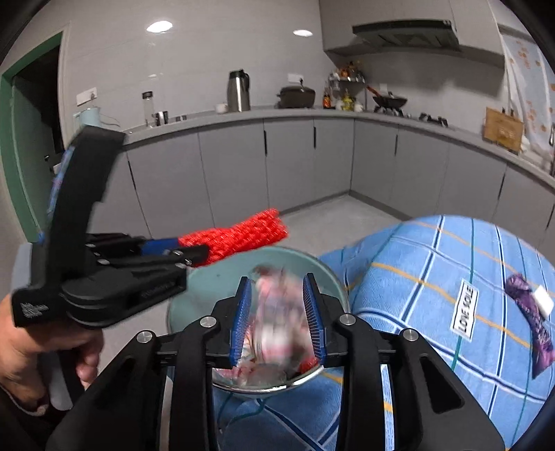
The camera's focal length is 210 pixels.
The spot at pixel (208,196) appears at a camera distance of 1.19 m.
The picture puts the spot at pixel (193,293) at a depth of 0.28 m.
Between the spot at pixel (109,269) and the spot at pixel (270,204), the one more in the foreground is the spot at pixel (109,269).
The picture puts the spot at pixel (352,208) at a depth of 1.69 m.
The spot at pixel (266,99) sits 1.63 m from the camera.
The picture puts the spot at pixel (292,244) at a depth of 1.34 m.
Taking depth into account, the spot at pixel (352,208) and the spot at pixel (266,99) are 1.20 m apart.
